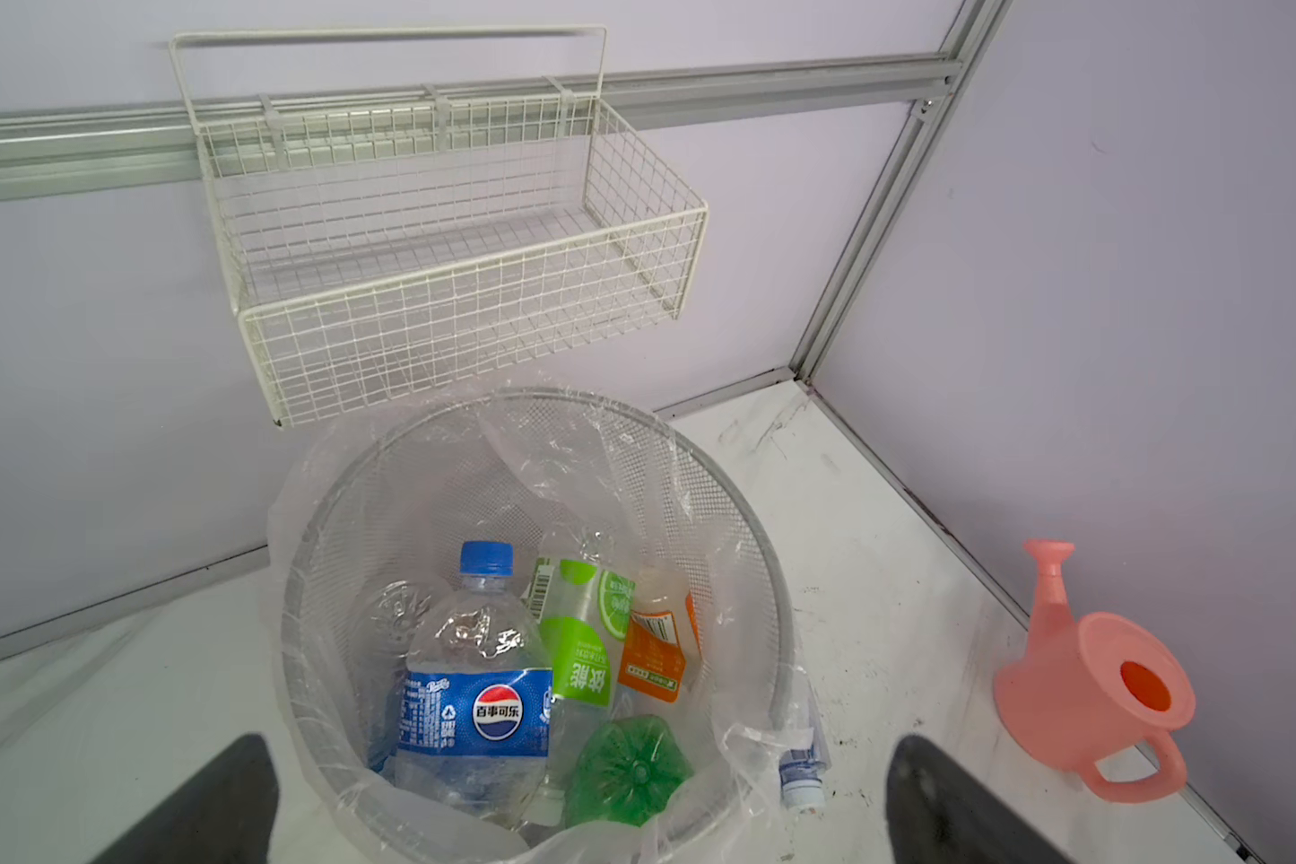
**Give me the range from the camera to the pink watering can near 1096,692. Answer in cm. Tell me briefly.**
Looks like 51.3 centimetres.

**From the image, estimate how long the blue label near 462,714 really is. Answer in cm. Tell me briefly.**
Somewhere around 8.1 centimetres.

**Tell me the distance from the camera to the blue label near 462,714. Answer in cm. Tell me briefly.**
It's 33.3 centimetres away.

